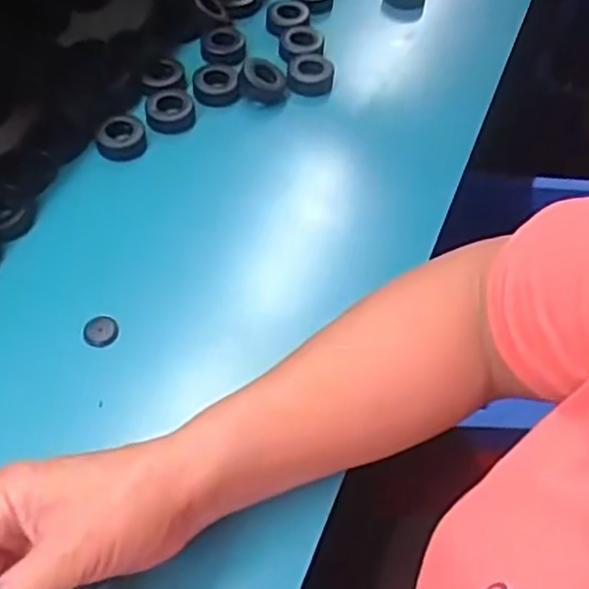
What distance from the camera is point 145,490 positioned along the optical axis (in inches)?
12.39

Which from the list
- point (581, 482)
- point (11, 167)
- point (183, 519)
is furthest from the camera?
point (11, 167)

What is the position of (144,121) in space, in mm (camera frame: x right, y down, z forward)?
(-118, -135, 569)

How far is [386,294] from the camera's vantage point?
40.6 centimetres

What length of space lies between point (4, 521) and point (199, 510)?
8.5 centimetres

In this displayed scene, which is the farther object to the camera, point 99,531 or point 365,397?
point 365,397

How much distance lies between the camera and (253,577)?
0.379 meters

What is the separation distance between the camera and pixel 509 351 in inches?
14.62

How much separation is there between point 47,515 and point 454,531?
17.8 centimetres

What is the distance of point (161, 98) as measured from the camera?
58.5 centimetres

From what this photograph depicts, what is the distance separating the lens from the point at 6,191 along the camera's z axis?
51.8cm

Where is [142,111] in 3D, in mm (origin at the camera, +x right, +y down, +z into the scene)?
(-120, -143, 571)

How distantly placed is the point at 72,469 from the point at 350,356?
0.476 feet

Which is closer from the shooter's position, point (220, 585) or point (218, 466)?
point (218, 466)

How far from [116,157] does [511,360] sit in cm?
33.6

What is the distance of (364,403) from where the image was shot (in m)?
0.360

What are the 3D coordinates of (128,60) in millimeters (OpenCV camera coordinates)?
(-136, -192, 597)

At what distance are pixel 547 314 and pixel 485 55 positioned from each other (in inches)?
39.04

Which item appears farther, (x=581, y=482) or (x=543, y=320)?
(x=543, y=320)

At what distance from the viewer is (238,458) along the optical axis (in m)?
0.337

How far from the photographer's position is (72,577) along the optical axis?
0.295 m

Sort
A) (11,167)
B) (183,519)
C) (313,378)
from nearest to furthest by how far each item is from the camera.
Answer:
(183,519)
(313,378)
(11,167)

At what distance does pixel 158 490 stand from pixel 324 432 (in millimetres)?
86
